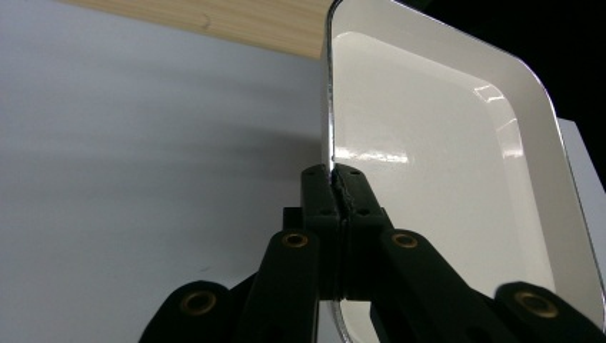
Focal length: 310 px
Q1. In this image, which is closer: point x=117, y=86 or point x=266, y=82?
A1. Point x=117, y=86.

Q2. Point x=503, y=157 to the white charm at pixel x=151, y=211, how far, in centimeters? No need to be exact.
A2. Not in view.

